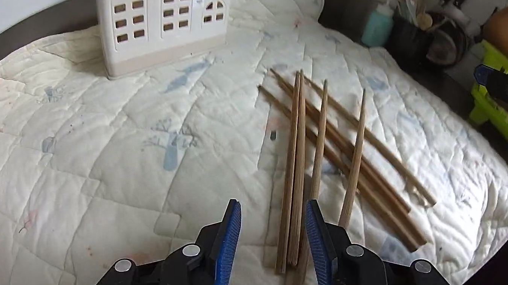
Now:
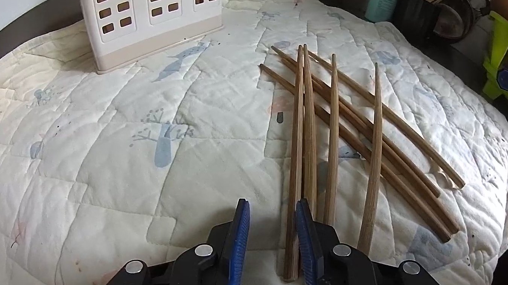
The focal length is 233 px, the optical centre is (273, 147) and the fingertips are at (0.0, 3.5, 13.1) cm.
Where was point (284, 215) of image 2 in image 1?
[273, 218]
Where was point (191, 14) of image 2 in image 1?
[198, 32]
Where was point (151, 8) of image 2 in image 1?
[163, 23]
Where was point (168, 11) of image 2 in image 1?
[178, 27]
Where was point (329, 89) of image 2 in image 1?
[318, 112]
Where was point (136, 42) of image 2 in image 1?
[147, 53]
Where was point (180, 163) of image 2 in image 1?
[185, 169]
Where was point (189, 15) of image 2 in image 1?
[196, 32]
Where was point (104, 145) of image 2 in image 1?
[117, 148]
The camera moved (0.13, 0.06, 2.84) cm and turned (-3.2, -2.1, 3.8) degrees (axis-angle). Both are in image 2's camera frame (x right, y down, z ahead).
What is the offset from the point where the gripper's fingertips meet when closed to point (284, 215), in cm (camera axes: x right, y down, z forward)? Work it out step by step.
Match in image 1: (273, 218)
Lens distortion: small
Without the rotation = (273, 218) rotated by (3.2, 2.1, -3.8) degrees = (286, 204)
Shift in y = 204 - 215 = -11 px
Pixels from centre = 204 - 147 = 57 px
Depth = (focal length * move down - pixels from centre * move ahead) / shift = (233 * 0.06 - 57 * 2.84) / (-11) = (13.98 - 161.88) / (-11) = -147.9 / (-11) = 13.4 cm
Right of the camera ≈ 0.7 cm
Down from the camera ≈ 4.1 cm
From the fingertips = (right, down, depth) - fingertips = (0.7, 4.1, 13.4) - (0.0, 3.5, 13.1) = (0.7, 0.6, 0.3) cm
If I closed now, would that point be between the fingertips? yes
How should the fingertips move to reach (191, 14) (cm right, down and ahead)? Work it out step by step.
Match in image 1: (198, 32)
Lens distortion: too large to triangulate
Depth ≈ 25.0 cm
Right of the camera ≈ -10.5 cm
Down from the camera ≈ -17.1 cm
From the fingertips = (right, down, depth) - fingertips = (-10.5, -17.1, 25.0) - (0.0, 3.5, 13.1) = (-10.5, -20.6, 11.9) cm
If I closed now, would that point be between the fingertips? no
